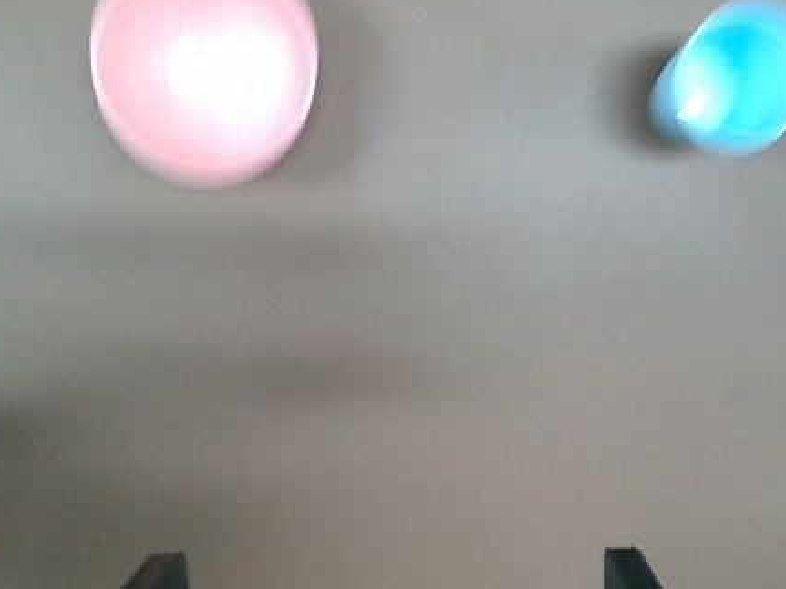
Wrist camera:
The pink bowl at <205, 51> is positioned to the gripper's left.
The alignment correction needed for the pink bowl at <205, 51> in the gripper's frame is 14.4 cm to the left and 18.8 cm up.
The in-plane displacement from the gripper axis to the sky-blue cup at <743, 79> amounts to 20.5 cm to the right and 16.9 cm up.
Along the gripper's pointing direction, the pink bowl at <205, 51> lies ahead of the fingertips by 32.3 cm.
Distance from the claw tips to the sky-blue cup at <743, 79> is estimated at 40.7 cm.
